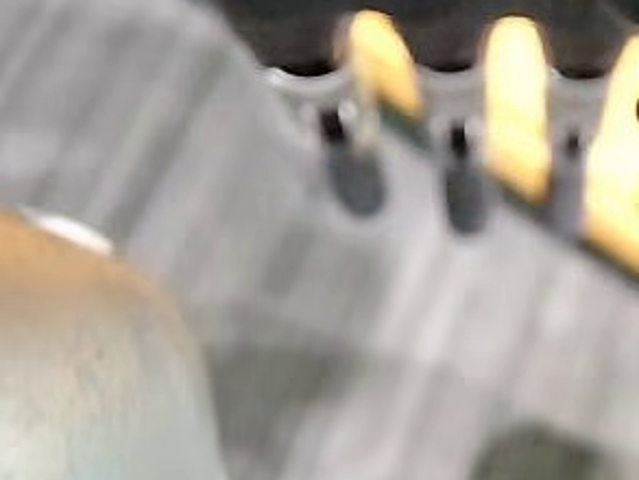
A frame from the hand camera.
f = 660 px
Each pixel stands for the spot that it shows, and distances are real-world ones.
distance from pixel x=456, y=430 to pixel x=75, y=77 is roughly 42.8 centimeters
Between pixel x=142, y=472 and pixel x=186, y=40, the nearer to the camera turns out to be pixel x=142, y=472.
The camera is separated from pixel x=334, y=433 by 59.1 centimeters.
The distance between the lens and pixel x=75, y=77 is 58.2 centimeters.
